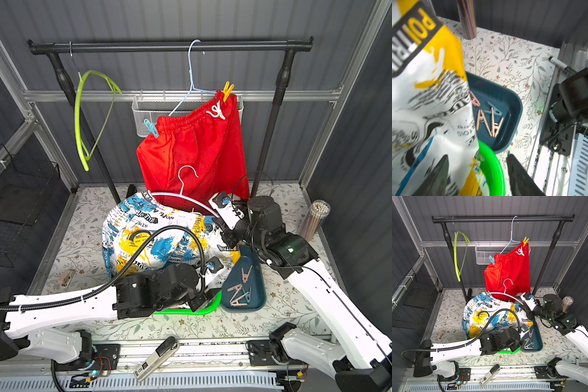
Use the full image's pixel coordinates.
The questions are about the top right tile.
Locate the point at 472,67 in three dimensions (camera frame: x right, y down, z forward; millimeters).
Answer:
(-71, -110, 424)

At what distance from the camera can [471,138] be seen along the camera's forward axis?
160mm

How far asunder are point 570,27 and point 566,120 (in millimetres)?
343

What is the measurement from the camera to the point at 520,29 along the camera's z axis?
1.687ft

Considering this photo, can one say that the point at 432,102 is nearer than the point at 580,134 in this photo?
Yes

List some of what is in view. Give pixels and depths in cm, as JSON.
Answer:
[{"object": "print fabric", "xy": [405, 101], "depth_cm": 8.2}]

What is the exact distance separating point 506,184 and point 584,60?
478 mm

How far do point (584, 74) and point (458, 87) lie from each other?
23.9cm

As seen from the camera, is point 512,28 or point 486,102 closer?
point 486,102

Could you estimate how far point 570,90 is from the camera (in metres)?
0.239

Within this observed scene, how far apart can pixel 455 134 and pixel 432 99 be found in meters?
0.072

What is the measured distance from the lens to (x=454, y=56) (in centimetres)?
9.1

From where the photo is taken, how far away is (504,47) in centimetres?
47.4

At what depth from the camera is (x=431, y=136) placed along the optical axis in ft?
0.469

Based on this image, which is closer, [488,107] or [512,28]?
[488,107]

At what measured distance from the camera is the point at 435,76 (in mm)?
87

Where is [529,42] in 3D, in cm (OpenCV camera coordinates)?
(16.5, -22.2, 49.0)

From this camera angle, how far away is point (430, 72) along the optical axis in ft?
0.269
